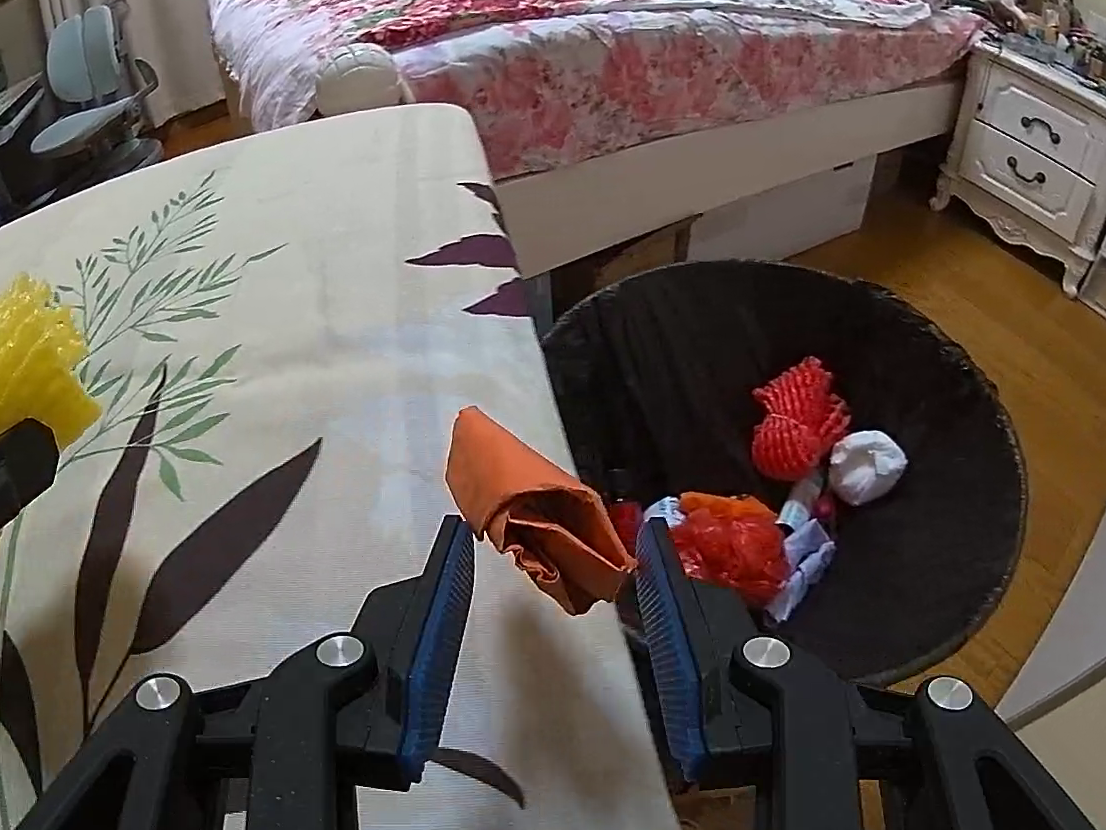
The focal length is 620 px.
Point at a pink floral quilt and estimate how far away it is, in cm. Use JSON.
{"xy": [606, 0], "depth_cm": 76.3}
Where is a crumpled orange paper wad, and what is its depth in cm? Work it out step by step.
Location: (541, 515)
Edges: (497, 550), (566, 472)
Apparent size = √((566 − 497)² + (550 − 472)²) = 104 px
Physical size ≈ 1.9 cm
Distance from the camera = focal length × physical size ÷ apparent size = 620 × 1.9 ÷ 104 = 11.3 cm
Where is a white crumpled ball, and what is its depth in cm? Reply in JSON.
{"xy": [866, 465], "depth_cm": 34.9}
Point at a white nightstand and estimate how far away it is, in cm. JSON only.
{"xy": [1046, 150], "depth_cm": 116.4}
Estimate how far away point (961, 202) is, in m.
1.566
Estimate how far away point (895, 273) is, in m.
1.338
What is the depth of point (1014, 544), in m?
0.221
